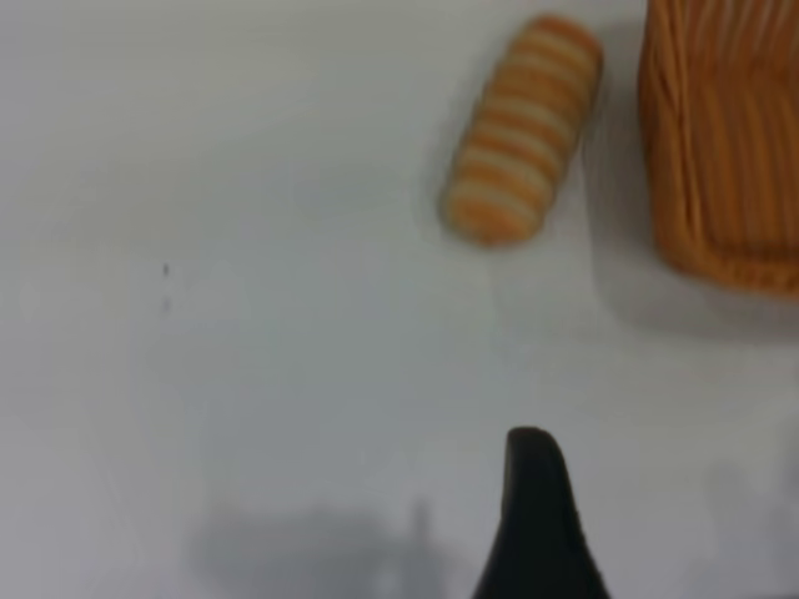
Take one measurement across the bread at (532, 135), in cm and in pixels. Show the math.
Physical span ≈ 6.4 cm
Endpoints: (473, 111), (573, 153)
Span in the image = √((573 - 473)² + (153 - 111)²) = 108 px
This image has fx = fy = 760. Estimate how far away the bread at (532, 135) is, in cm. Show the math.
Depth = focal length × physical span / span in the image = 760 × 6.4 / 108 = 45.0 cm
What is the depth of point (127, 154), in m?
0.460
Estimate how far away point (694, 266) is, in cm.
38.4
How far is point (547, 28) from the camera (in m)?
0.466
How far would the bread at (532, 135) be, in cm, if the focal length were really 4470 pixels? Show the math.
Depth = focal length × physical span / span in the image = 4470 × 6.4 / 108 = 264.9 cm
